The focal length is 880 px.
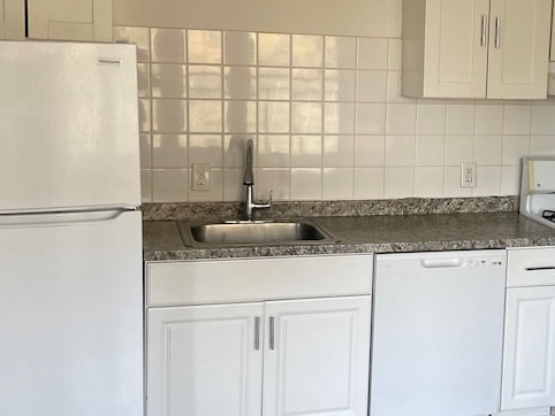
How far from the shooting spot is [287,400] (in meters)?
3.51

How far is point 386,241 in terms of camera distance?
11.5 ft

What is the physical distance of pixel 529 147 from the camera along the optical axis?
4155 millimetres

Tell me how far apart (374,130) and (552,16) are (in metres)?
0.94

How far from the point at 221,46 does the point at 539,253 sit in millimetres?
1610

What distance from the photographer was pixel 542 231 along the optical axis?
3.73 metres

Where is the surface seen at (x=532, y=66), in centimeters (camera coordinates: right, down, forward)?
(113, -63, 380)

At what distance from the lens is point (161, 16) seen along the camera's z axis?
3745mm

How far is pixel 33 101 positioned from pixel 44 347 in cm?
78

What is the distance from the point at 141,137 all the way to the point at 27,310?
45.2 inches

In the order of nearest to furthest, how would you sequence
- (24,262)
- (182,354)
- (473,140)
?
(24,262)
(182,354)
(473,140)

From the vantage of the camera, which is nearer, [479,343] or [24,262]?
[24,262]

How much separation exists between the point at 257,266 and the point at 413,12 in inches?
52.9

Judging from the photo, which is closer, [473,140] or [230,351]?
[230,351]

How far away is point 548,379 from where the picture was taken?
147 inches

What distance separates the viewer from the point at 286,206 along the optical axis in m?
3.95

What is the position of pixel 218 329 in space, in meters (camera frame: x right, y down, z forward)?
(-0.22, 0.46, 3.39)

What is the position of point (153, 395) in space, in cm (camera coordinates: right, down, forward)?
(-46, 71, 340)

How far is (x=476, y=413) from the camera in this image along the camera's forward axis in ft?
12.2

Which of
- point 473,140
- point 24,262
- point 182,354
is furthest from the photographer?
point 473,140

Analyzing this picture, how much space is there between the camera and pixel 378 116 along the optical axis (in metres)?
4.01

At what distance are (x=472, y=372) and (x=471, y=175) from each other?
38.5 inches

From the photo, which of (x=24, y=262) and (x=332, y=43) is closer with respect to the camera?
(x=24, y=262)
